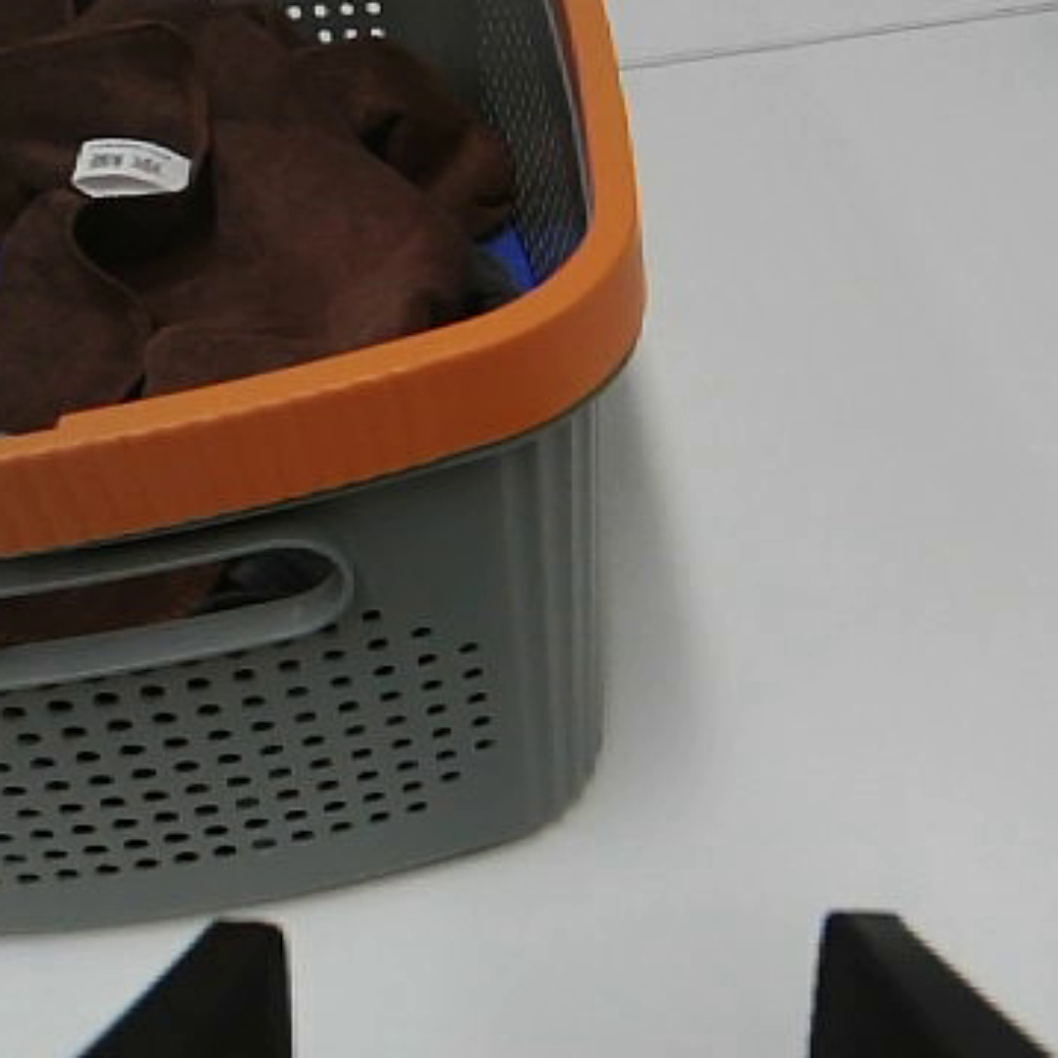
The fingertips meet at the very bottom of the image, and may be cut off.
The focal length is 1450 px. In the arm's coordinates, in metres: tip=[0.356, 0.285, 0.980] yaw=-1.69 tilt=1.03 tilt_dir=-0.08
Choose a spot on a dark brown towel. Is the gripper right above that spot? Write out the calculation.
Dark brown towel: at (195, 216)
Spot straight below the gripper: below the image
Offset right in the image ≈ -0.116 m
Offset up in the image ≈ 0.343 m
Image right, in the arm's axes = (cos(yaw), sin(yaw)) = (cos(-1.69), sin(-1.69)) = (-0.119, -0.993)
Image up, in the arm's axes = (-sin(yaw), cos(yaw)) = (0.993, -0.119)
Move = offset right × image right + offset up × image up = -0.116 × (-0.119, -0.993) + 0.343 × (0.993, -0.119) = (0.354, 0.074) m
New position = tip + move = (0.356, 0.285) + (0.354, 0.074) = (0.710, 0.359) m
Length of the move = √(0.354² + 0.074²) = 0.362 m
Lined up (within 0.02 m)? 0.362 ≥ 0.02, so no
